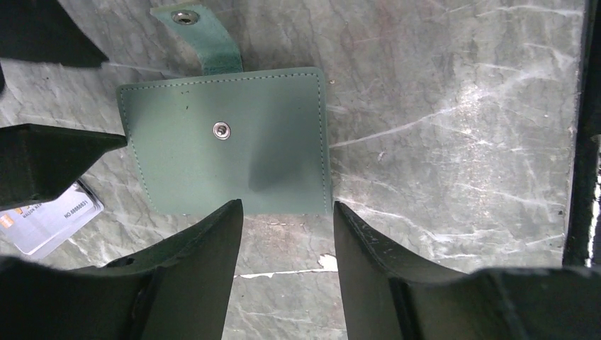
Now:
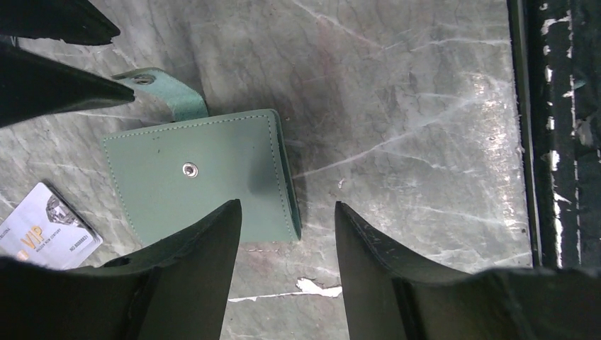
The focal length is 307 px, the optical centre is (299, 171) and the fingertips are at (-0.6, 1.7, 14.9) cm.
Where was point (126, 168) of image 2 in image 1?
[146, 124]
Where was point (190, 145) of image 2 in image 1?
[224, 102]
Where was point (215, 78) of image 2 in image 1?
[255, 30]
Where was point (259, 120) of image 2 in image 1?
[308, 78]
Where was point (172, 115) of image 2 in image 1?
[201, 69]
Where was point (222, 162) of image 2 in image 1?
[258, 123]
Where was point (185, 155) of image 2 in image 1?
[217, 113]
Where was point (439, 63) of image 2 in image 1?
[505, 31]
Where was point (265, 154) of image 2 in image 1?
[310, 117]
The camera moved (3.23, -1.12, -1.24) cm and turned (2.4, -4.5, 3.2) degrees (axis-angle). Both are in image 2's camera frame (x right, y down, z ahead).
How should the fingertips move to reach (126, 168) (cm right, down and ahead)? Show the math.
In image 1: (146, 124)
Lens distortion: small
With the camera's turn undone = (146, 124) rotated by (-2.4, 4.5, -3.2) degrees = (174, 146)
Shift in x = 174 - 126 = 48 px
Pixels from centre = 174 - 299 = -125 px
Depth = (focal length * move right - pixels from centre * move ahead) / shift = (307 * 3.23 - (-125) * (-1.24)) / 48 = (991.61 - 155) / 48 = 836.61 / 48 = 17.4 cm
Right of the camera = (x - centre x) * depth / focal length = (126 - 299) * 17.4 / 307 = -9.8 cm
Down from the camera = (y - centre y) * depth / focal length = (168 - 171) * 17.4 / 307 = -0.2 cm
Offset = (right, down, depth) - fingertips = (-9.8, -0.2, 17.4) - (-0.6, 1.7, 14.9) = (-9.2, -1.9, 2.5) cm
Between the fingers? no
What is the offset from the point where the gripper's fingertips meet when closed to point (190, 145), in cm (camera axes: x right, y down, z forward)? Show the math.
In image 1: (224, 102)
Lens distortion: small
With the camera's turn undone = (224, 102) rotated by (-2.4, 4.5, -3.2) degrees = (246, 120)
Shift in x = 246 - 190 = 56 px
Pixels from centre = 246 - 299 = -53 px
Depth = (focal length * move right - pixels from centre * move ahead) / shift = (307 * 3.23 - (-53) * (-1.24)) / 56 = (991.61 - 65.72) / 56 = 925.89 / 56 = 16.5 cm
Right of the camera = (x - centre x) * depth / focal length = (190 - 299) * 16.5 / 307 = -5.9 cm
Down from the camera = (y - centre y) * depth / focal length = (145 - 171) * 16.5 / 307 = -1.4 cm
Offset = (right, down, depth) - fingertips = (-5.9, -1.4, 16.5) - (-0.6, 1.7, 14.9) = (-5.3, -3.1, 1.6) cm
Between the fingers? no
